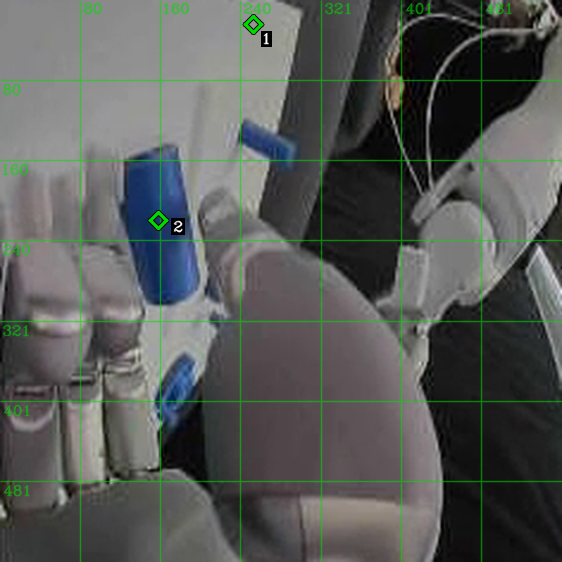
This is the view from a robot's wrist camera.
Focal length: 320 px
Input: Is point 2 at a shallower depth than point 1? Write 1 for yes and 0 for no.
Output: 1
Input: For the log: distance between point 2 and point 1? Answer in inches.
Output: approx. 5.8 inches
